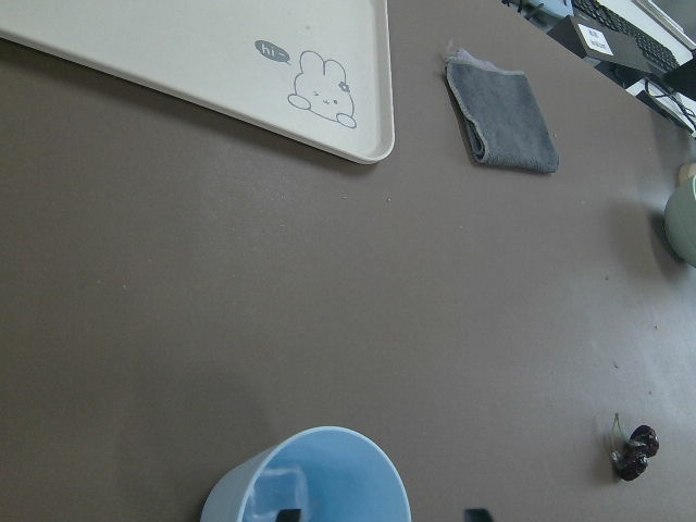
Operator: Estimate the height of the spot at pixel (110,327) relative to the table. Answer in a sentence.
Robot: It's 0.0 cm up.
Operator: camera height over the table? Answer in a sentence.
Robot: It's 27.3 cm up.
